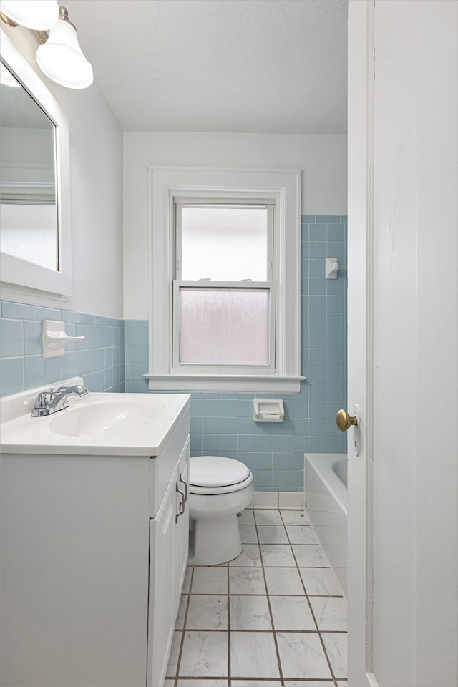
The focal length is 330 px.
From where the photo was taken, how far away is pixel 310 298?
7.00 feet

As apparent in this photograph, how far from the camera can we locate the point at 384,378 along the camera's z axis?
592 millimetres

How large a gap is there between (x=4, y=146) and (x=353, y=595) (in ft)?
4.77

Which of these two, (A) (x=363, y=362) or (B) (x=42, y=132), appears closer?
(A) (x=363, y=362)

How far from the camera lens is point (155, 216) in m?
2.09

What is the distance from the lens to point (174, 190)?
2.13 m

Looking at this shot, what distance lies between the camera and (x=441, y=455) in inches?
16.6

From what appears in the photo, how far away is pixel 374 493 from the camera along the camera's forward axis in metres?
0.63

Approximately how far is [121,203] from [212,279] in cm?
73

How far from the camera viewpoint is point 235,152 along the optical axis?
2.08 m

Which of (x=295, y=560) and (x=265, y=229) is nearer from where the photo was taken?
(x=295, y=560)

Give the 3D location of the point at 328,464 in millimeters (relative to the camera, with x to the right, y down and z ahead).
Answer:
(606, 732, 1989)

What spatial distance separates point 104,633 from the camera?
758 mm

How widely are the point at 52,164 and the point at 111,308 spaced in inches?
32.0

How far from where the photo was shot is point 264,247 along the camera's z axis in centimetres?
222

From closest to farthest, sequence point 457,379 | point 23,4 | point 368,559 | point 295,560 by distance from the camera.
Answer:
point 457,379
point 368,559
point 23,4
point 295,560

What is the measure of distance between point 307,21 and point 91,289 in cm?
146

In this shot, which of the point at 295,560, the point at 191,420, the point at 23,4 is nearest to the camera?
the point at 23,4

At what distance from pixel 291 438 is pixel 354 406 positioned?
4.89ft

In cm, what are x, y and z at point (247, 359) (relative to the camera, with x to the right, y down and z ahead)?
(13, 11, 221)

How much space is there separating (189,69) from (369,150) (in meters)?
1.42

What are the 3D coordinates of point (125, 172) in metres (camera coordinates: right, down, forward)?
(-0.66, -1.08, 2.08)
